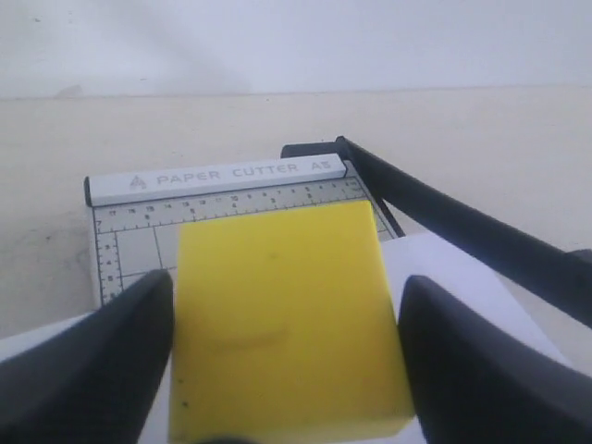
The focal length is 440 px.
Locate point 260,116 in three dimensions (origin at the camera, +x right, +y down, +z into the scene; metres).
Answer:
(-0.027, -0.079, 0.407)

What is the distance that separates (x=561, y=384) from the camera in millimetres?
66

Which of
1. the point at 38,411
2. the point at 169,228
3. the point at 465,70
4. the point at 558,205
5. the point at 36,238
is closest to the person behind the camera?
the point at 38,411

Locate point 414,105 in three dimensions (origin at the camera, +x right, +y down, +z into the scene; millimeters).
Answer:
(132, -101, 471)

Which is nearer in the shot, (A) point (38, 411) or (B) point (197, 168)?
(A) point (38, 411)

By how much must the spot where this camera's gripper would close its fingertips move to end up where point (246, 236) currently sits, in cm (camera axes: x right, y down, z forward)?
(-1.2, -1.9, 0.5)

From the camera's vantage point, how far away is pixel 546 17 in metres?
0.475

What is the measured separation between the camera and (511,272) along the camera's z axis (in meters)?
0.214

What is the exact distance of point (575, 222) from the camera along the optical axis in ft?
1.272

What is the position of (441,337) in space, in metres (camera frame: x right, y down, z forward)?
(0.035, 0.031, 0.104)

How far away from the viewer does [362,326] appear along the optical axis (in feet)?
0.370

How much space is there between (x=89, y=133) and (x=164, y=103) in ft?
0.237

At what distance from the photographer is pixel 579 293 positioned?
0.184m

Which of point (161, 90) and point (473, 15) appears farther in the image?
point (473, 15)

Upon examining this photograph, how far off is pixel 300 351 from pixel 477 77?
49.1 centimetres

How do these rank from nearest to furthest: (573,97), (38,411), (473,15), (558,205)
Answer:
1. (38,411)
2. (558,205)
3. (473,15)
4. (573,97)

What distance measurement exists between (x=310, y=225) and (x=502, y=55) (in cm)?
46.9

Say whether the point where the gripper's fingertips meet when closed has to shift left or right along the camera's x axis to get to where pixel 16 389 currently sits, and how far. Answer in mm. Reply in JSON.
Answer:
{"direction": "left", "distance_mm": 38}

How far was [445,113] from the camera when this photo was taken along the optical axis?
1.552 feet

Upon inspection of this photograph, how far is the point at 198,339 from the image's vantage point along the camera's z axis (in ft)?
0.366

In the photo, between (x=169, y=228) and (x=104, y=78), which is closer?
(x=169, y=228)

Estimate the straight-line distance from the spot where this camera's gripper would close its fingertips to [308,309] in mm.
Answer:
8

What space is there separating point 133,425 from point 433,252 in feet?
0.731

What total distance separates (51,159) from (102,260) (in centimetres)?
13.4

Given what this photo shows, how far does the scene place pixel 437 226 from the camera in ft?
0.836

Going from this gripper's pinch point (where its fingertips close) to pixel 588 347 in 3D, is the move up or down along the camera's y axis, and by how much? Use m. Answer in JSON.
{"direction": "down", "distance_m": 0.068}

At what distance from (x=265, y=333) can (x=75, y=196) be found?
240 millimetres
